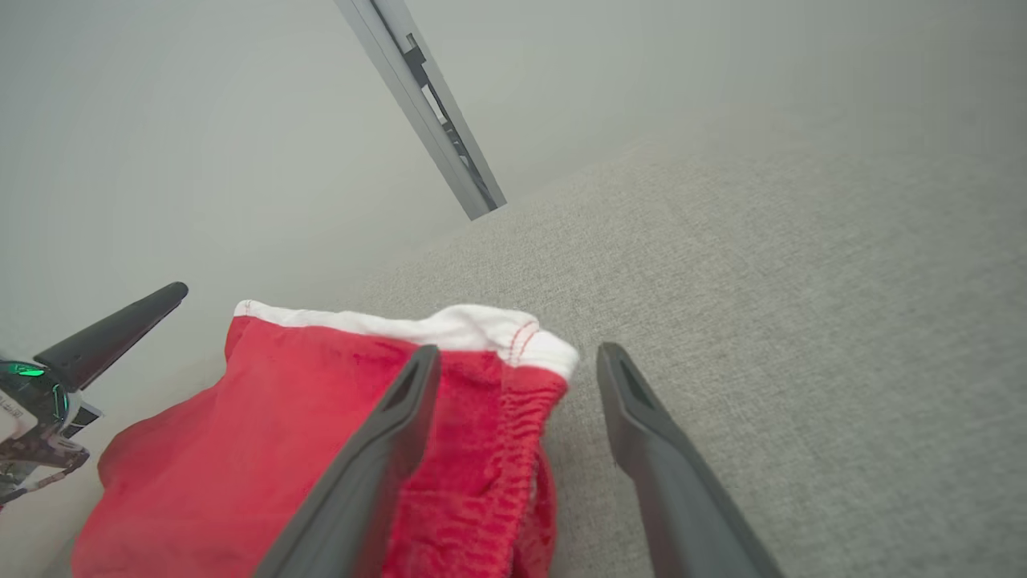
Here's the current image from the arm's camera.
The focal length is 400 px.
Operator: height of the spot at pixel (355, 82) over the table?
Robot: Around 113 mm.
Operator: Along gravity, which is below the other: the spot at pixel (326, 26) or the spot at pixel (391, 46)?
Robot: The spot at pixel (391, 46).
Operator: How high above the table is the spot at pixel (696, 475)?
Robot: Around 41 mm.
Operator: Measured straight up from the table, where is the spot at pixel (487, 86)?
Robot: Around 35 mm.
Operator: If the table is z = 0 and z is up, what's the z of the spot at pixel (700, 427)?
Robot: Around 0 mm.
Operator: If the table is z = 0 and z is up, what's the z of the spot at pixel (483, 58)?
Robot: Around 67 mm.
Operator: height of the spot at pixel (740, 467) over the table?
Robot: Around 0 mm.
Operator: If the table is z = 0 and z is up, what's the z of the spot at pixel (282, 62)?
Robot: Around 171 mm.
